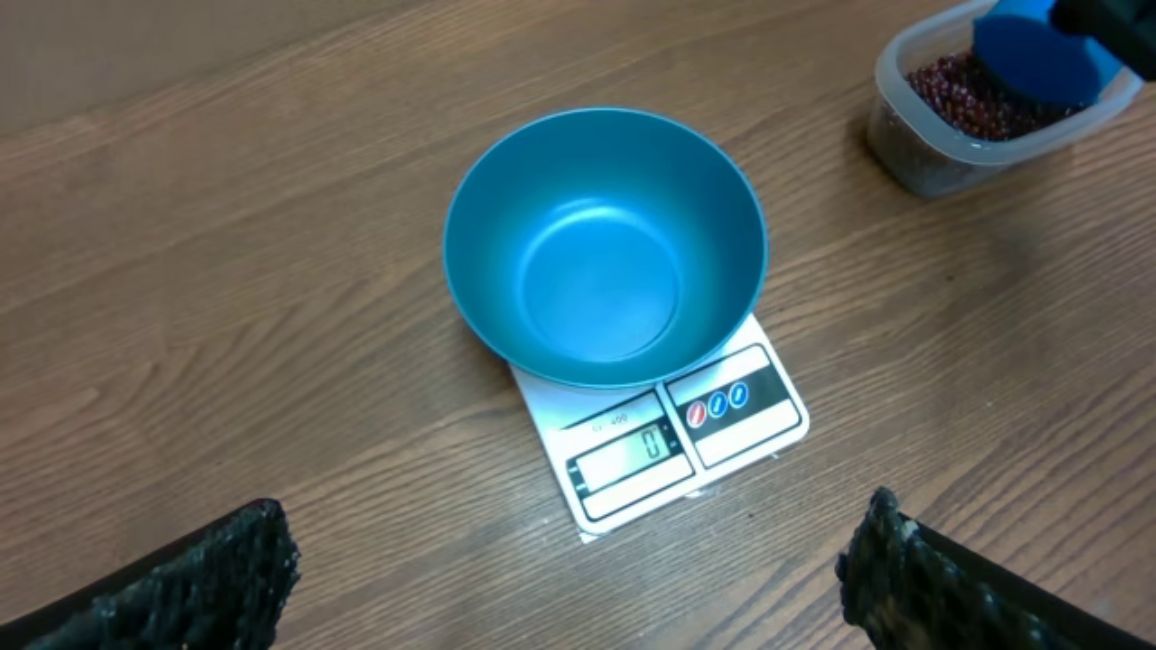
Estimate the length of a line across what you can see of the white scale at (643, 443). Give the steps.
Real span ≈ 15.3 cm
Edges: (547, 456), (778, 357)
Span in the image = √((778 - 547)² + (456 - 357)²) = 251 px
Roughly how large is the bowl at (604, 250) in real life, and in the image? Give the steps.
Real span ≈ 16.6 cm
Edges: (444, 265), (764, 229)
Span in the image = √((764 - 444)² + (265 - 229)²) = 322 px
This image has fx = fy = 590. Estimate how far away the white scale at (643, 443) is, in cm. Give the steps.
Depth = focal length · real span / span in the image = 590 · 15.3 / 251 = 36.0 cm
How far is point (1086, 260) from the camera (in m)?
0.41
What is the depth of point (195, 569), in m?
0.07
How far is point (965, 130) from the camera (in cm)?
39.0
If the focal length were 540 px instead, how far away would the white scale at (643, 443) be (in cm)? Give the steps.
Depth = focal length · real span / span in the image = 540 · 15.3 / 251 = 32.9 cm
